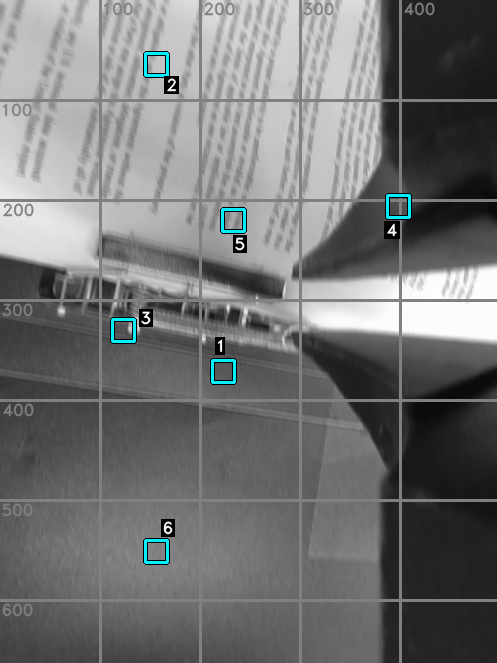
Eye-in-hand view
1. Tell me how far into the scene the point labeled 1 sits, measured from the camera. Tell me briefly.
Looks like 16.9 cm.
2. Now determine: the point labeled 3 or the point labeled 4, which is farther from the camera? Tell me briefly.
Probably the point labeled 3.
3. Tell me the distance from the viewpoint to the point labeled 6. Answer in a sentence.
It's roughly 16.6 cm from the lens.
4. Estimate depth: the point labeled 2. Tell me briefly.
Roughly 15.3 cm from the viewpoint.
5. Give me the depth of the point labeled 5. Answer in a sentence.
The depth is 16.6 cm.
